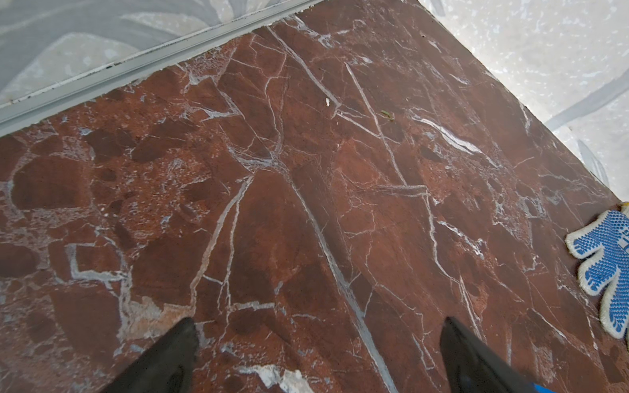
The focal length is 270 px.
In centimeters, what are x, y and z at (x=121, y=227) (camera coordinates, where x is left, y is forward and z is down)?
(11.3, 16.2, 1.7)

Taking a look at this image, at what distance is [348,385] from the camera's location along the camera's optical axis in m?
0.176

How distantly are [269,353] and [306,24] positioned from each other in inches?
11.44

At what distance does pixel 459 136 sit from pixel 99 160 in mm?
340

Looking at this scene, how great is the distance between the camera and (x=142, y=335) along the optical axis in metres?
0.149

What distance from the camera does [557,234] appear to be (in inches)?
12.29

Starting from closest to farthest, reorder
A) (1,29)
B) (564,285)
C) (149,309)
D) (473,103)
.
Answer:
(149,309), (1,29), (564,285), (473,103)

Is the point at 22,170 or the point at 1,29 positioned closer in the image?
the point at 22,170

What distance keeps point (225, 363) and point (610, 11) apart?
0.550 metres

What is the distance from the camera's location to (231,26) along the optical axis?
0.313 meters

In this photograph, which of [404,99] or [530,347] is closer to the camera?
[530,347]

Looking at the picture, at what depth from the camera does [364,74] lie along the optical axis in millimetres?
291

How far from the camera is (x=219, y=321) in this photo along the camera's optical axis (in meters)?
0.164

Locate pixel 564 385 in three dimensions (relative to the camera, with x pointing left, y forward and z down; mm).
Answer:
(-215, 238, 150)

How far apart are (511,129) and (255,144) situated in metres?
0.353

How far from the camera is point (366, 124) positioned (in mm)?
265

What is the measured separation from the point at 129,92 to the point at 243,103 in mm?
80

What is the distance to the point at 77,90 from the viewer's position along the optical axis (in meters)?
0.224

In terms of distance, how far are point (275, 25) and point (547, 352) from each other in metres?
0.384

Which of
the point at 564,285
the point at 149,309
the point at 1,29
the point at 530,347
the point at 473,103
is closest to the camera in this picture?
the point at 149,309

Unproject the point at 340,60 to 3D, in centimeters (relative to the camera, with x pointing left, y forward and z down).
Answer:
(-2.9, 28.6, -14.0)

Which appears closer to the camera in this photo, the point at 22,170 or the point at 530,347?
the point at 22,170

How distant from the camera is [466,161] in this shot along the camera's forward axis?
0.300 meters
